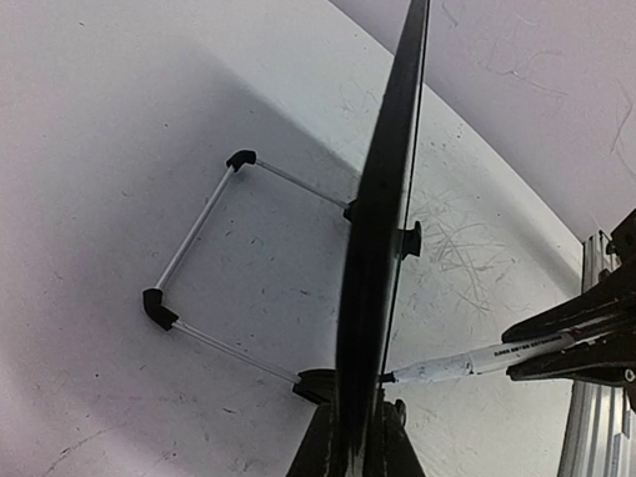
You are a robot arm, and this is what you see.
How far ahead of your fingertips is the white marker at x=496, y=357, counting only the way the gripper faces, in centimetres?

approximately 4.6 centimetres

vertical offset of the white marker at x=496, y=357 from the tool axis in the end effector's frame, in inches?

down 1.2 inches

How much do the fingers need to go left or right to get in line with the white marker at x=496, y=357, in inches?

right 2.0 inches

